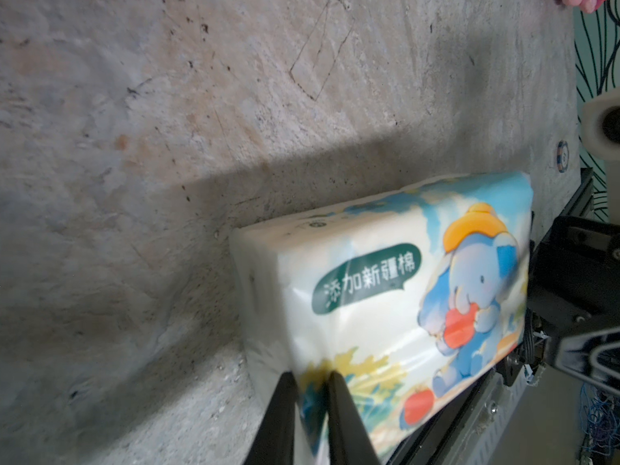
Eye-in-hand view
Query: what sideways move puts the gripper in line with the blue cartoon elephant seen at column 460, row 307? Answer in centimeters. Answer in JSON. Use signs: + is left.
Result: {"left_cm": -6.5}
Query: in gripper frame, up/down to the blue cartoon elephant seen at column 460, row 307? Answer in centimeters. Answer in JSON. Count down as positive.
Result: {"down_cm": -0.7}
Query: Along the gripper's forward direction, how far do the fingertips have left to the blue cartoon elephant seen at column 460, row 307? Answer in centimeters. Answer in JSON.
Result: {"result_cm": 2.7}
